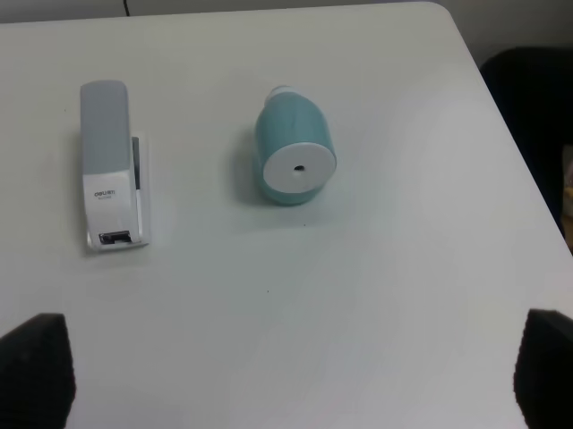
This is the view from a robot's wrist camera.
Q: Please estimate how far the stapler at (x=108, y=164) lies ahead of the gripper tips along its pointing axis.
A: That'd be 29.9 centimeters.
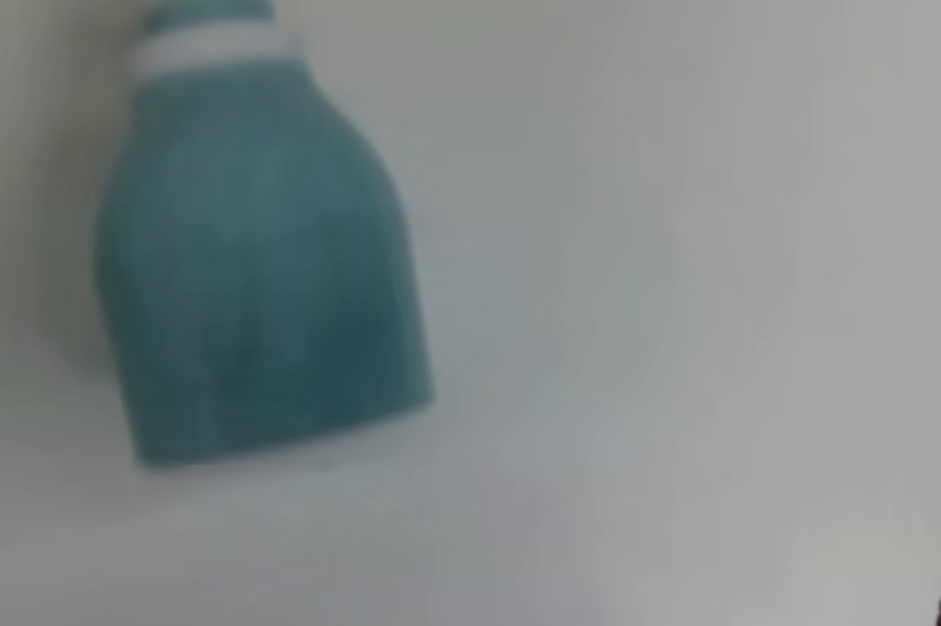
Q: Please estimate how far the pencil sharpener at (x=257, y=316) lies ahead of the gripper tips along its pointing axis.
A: That'd be 9.7 centimeters.
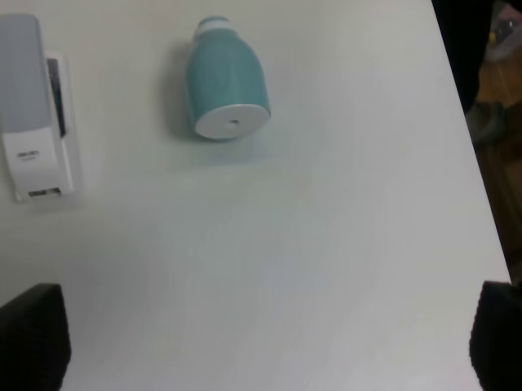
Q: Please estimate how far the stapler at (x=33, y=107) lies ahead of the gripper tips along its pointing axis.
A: That'd be 25.5 centimeters.
